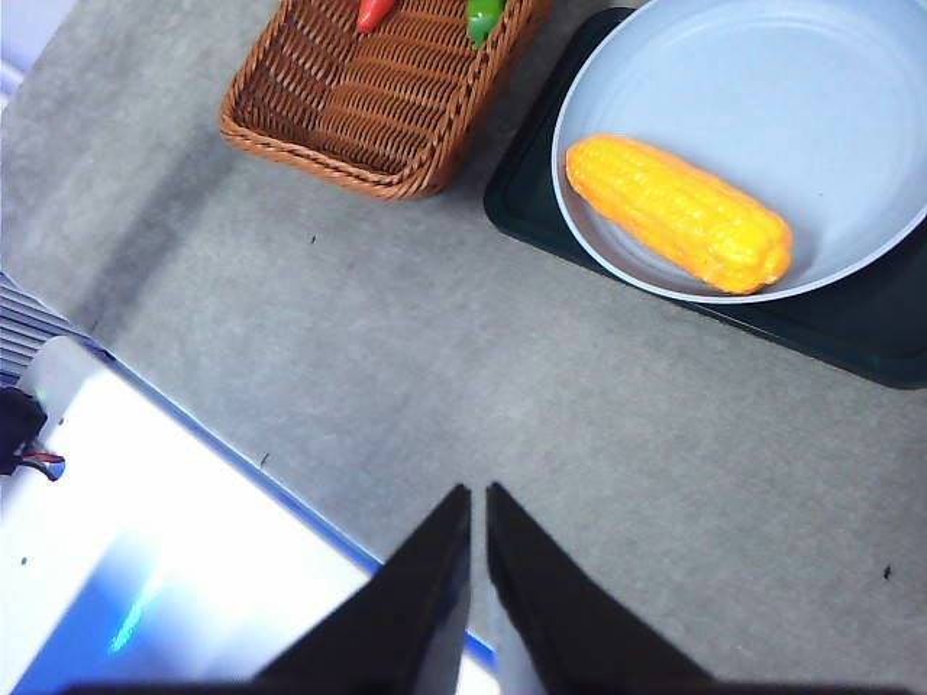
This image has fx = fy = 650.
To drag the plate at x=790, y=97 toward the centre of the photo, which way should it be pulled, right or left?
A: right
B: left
B
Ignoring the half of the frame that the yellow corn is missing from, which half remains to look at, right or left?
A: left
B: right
B
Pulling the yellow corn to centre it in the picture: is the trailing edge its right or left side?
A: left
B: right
B
